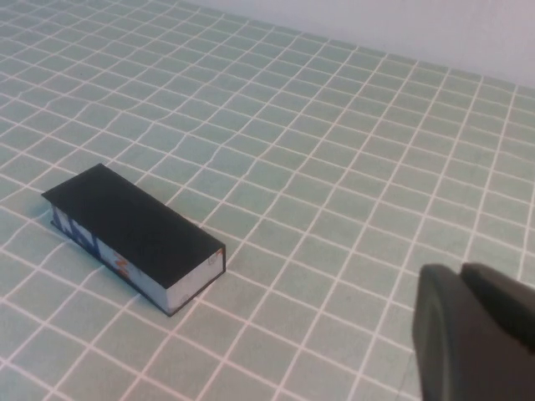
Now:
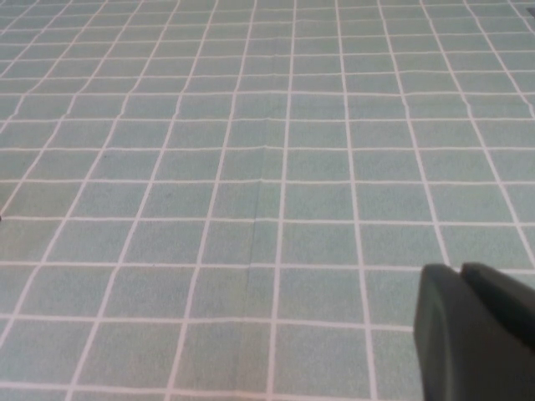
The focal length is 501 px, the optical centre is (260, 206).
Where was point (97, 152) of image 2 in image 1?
[301, 234]
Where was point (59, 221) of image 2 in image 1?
[265, 290]
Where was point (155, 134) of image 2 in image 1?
[348, 232]
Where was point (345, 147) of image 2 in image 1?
hidden
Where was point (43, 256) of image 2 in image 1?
[250, 316]
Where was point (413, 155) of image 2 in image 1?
out of view
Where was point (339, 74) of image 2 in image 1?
[524, 225]
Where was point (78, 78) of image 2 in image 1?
[298, 154]
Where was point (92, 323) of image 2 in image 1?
[275, 390]
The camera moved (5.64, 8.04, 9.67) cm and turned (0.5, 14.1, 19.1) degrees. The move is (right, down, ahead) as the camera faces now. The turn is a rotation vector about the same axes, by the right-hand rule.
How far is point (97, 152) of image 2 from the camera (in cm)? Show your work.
In image 1: (301, 234)
Lens distortion: small
Without the rotation = (301, 234) rotated by (-0.5, -14.1, -19.1) degrees = (187, 244)
Parallax in y = 244 - 152 = 92 px
Pixels from centre = 244 - 206 = 38 px
Depth = (focal length × move down - pixels from centre × move ahead) / parallax = (501 × 8.04 - 38 × 9.67) / 92 = (4028.04 - 367.46) / 92 = 3660.58 / 92 = 39.8 cm
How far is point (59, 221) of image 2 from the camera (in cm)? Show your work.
In image 1: (265, 290)
Lens distortion: small
Without the rotation = (265, 290) rotated by (-0.5, -14.1, -19.1) degrees = (171, 311)
Parallax in x = 171 - 59 = 112 px
Pixels from centre = 171 - 260 = -89 px
Depth = (focal length × move right - pixels from centre × move ahead) / parallax = (501 × 5.64 - (-89) × 9.67) / 112 = (2825.64 - (-860.63)) / 112 = 3686.27 / 112 = 32.9 cm
